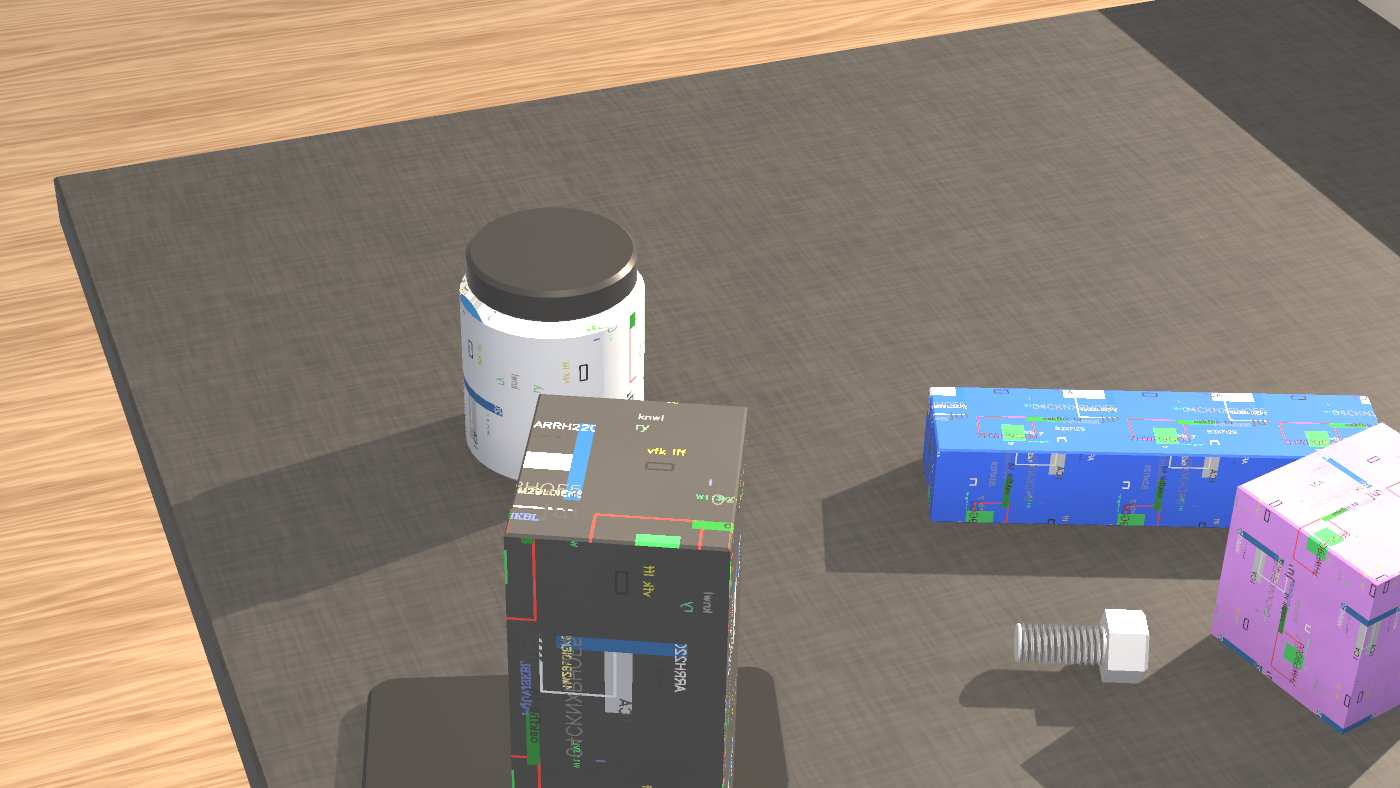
Operator: is the box near (1320, 578) closer than 200 centimetres to the camera
Robot: yes
Operator: Find the depth of the point at (1111, 131).
Robot: 129.3 centimetres
Operator: Find the distance between the point at (845, 29) and the camera.
Robot: 283.8 centimetres
Operator: Is the point at (770, 785) at less than 60 centimetres from the camera?
Robot: no
Operator: Tell me which of the bolt near (1091, 645) and the point at (852, 50) is more distant from the lens.
Robot: the point at (852, 50)
Operator: Looking at this photo, what's the depth of the jar near (546, 323)?
Robot: 96.4 centimetres
Operator: In this picture, how far from the camera is the point at (1386, 589)?
Robot: 85.6 centimetres
